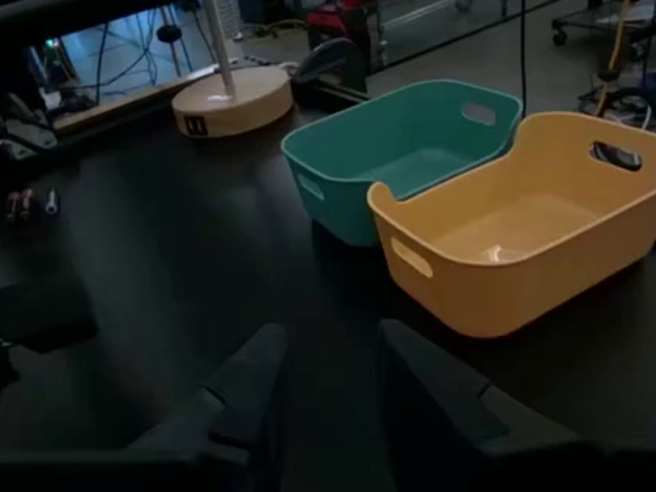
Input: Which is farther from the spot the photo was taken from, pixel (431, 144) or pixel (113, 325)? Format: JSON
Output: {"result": "pixel (431, 144)"}
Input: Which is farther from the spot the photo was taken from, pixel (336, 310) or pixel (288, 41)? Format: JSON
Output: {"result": "pixel (288, 41)"}
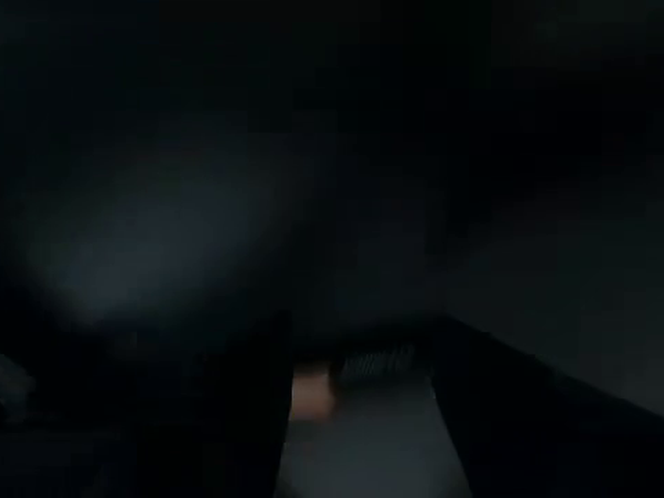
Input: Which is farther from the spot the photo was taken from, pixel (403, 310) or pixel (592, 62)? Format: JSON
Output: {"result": "pixel (403, 310)"}
